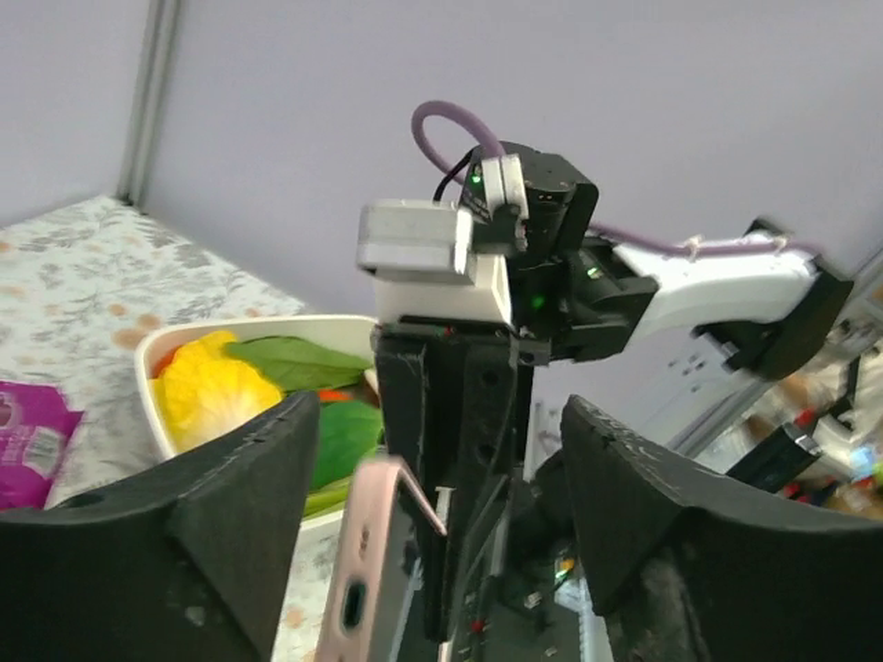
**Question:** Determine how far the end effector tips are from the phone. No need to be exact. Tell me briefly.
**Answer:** 6 cm away.

